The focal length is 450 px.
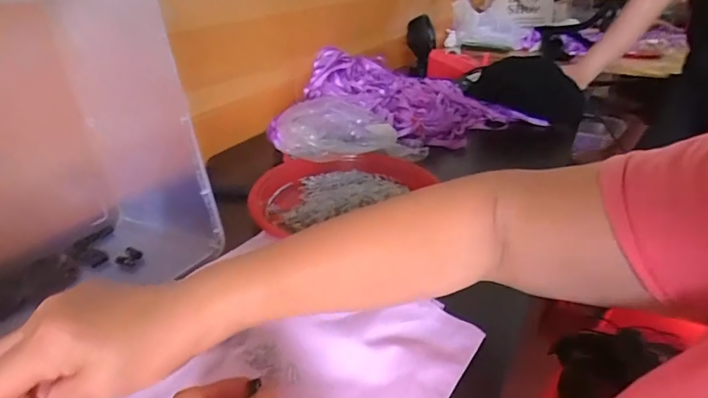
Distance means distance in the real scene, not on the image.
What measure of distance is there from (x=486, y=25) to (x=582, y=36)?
414 millimetres

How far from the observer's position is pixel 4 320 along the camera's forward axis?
0.396 metres

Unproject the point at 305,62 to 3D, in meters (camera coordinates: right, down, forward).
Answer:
(-0.097, -0.274, 0.903)

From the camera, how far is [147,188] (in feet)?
1.673

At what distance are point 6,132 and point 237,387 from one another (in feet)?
1.355

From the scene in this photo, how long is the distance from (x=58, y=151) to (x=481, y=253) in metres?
0.472

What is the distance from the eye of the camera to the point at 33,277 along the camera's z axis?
0.440 metres

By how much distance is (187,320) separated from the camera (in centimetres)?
26.9

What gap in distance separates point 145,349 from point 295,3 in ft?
3.332

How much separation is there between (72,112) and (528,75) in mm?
882

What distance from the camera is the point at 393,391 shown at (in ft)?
1.100

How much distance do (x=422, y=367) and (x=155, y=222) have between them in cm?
33.1

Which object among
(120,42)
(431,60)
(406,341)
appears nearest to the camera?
(406,341)

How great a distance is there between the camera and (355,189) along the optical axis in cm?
57.8

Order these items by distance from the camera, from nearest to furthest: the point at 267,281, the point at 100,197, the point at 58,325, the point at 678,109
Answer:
the point at 58,325 → the point at 267,281 → the point at 100,197 → the point at 678,109

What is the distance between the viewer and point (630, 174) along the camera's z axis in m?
0.259

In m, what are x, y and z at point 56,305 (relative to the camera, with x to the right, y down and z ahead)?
(-0.165, 0.059, 0.251)

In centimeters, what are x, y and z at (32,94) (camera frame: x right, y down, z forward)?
(-33.9, -11.1, 47.7)

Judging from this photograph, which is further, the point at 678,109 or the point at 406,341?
the point at 678,109

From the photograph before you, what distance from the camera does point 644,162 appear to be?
0.260 m

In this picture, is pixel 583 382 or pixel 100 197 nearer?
pixel 100 197

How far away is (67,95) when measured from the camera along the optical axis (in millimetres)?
477

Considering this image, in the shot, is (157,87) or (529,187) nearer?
(529,187)
